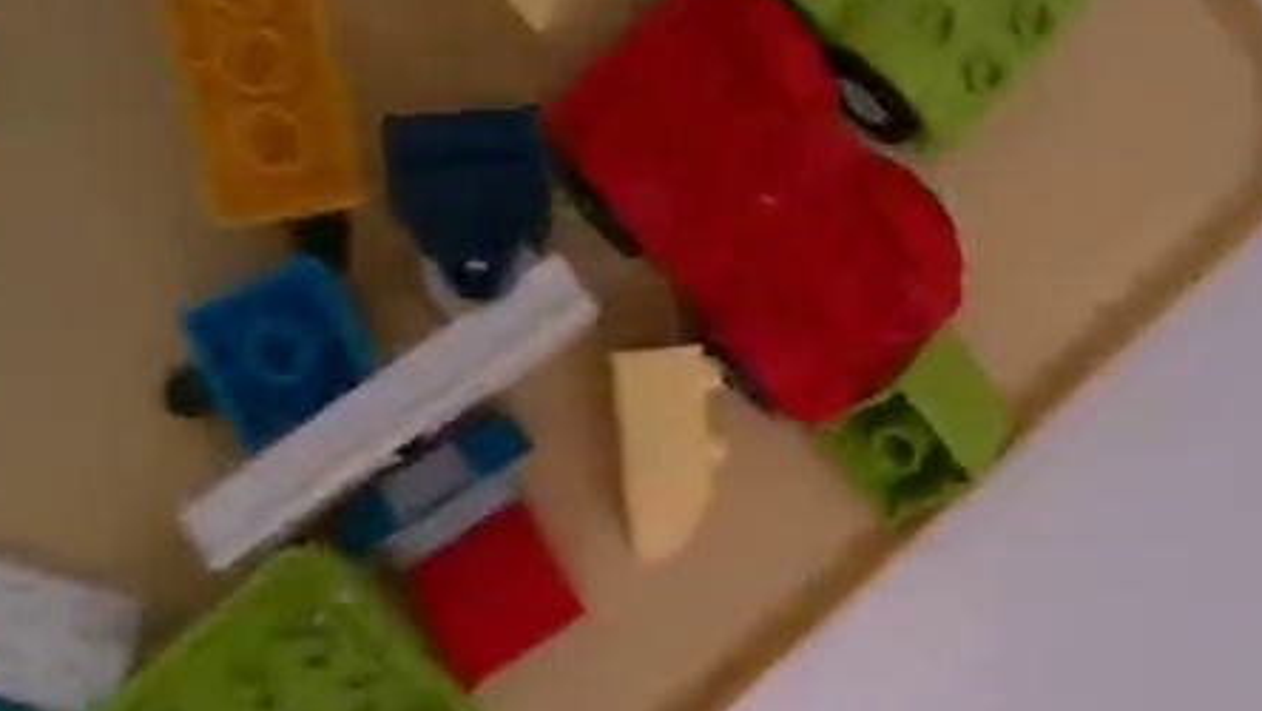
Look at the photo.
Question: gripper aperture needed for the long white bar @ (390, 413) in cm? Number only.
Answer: 1.7

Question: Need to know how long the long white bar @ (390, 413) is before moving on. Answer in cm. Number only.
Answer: 9.8

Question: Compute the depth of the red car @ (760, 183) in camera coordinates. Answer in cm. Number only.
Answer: 24.6

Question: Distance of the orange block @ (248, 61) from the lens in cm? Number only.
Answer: 23.0

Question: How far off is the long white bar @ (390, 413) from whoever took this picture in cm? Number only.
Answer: 23.2

